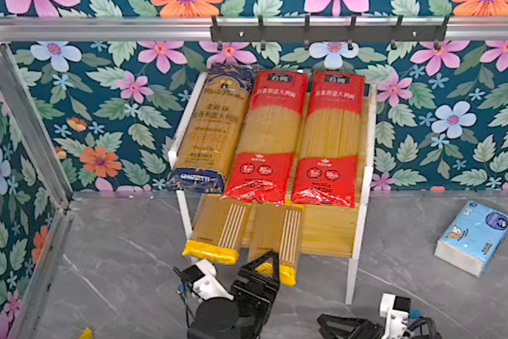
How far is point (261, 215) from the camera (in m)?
0.96
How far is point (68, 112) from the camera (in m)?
1.11
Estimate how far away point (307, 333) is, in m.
1.02
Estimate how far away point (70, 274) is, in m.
1.11
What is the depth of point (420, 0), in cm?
92.9
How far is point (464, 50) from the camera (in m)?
1.00
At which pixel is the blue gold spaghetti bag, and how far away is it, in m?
(213, 134), 0.818 m
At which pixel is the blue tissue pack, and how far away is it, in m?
(472, 240), 1.077 m
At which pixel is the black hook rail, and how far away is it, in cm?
(262, 35), 93.4 cm
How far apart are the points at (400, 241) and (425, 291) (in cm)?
13.0
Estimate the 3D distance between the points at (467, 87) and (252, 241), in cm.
51.9
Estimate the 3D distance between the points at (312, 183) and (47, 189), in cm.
74.9
